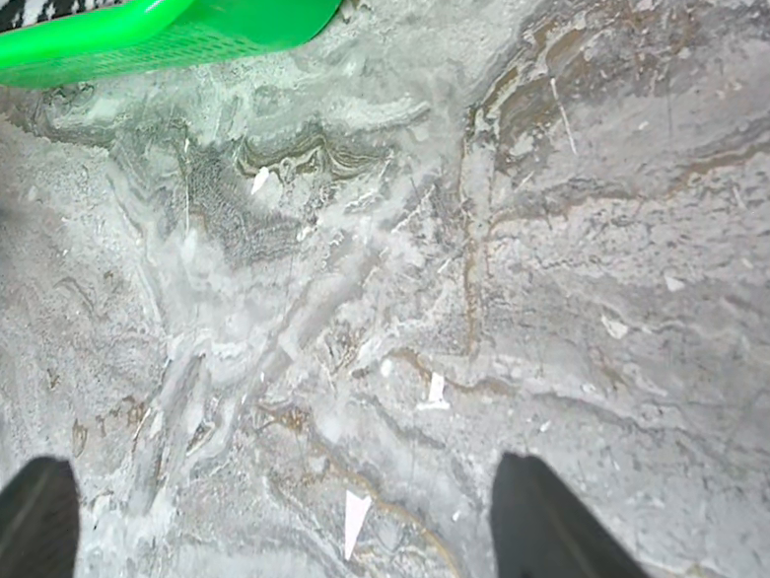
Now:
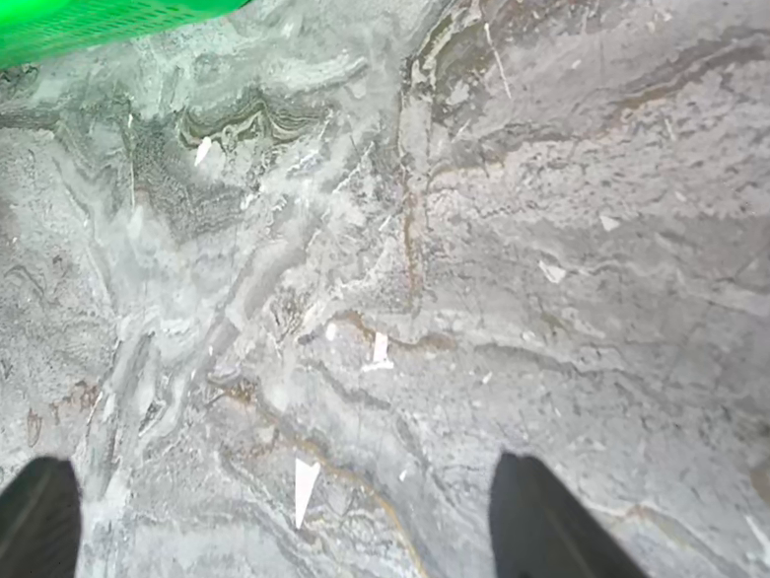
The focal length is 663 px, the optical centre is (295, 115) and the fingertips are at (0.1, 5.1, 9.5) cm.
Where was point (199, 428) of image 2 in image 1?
[249, 453]
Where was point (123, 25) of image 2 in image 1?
[187, 53]
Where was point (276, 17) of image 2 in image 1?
[338, 55]
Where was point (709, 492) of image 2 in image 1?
out of view
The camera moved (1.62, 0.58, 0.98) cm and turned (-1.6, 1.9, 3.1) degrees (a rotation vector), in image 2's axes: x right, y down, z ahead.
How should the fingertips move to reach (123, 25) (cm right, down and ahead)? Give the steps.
Same point in image 1: (187, 53)
Lens distortion: small
Without the rotation = (187, 53) rotated by (1.6, -1.9, -3.1) degrees = (160, 40)
Disparity in x = 160 - 123 = 37 px
Pixels from centre = 160 - 295 = -135 px
Depth = (focal length · move right - pixels from centre · move ahead) / disparity = (663 · 1.62 - (-135) · 0.98) / 37 = (1074.06 - (-132.3)) / 37 = 1206.36 / 37 = 32.6 cm
Right of the camera ≈ -8.5 cm
Down from the camera ≈ -4.1 cm
From the fingertips = (right, down, depth) - fingertips = (-8.5, -4.1, 32.6) - (0.1, 5.1, 9.5) = (-8.6, -9.2, 23.1) cm
If I closed now, would that point be between the fingertips? no
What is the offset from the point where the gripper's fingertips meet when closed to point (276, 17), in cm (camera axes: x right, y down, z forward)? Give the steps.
Same point in image 1: (338, 55)
Lens distortion: small
Without the rotation = (338, 55) rotated by (1.6, -1.9, -3.1) degrees = (312, 35)
Disparity in x = 312 - 276 = 36 px
Pixels from centre = 312 - 295 = 17 px
Depth = (focal length · move right - pixels from centre · move ahead) / disparity = (663 · 1.62 - 17 · 0.98) / 36 = (1074.06 - 16.66) / 36 = 1057.4 / 36 = 29.4 cm
Right of the camera ≈ -0.8 cm
Down from the camera ≈ -4.0 cm
From the fingertips = (right, down, depth) - fingertips = (-0.8, -4.0, 29.4) - (0.1, 5.1, 9.5) = (-0.9, -9.1, 19.9) cm
If I closed now, would that point be between the fingertips? no
